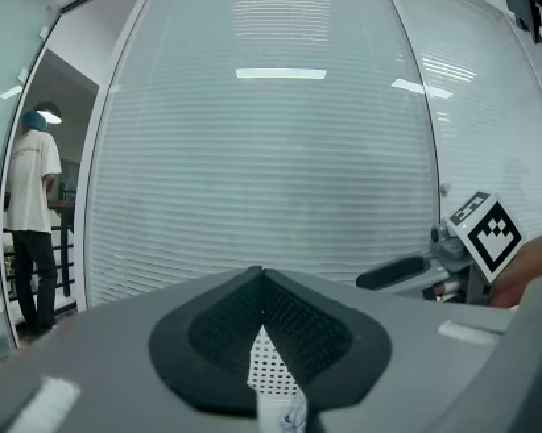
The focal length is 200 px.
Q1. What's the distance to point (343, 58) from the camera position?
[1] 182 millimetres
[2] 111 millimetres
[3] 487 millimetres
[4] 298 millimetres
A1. 3

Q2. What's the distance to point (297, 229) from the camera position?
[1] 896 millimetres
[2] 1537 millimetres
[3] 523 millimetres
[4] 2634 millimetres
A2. 3

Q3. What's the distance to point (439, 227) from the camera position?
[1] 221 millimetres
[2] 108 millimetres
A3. 1

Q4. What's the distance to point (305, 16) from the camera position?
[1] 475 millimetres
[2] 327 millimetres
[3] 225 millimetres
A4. 1

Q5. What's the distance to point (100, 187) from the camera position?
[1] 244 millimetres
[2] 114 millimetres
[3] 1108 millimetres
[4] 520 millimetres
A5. 4

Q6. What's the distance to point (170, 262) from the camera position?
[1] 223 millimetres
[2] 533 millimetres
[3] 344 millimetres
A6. 2

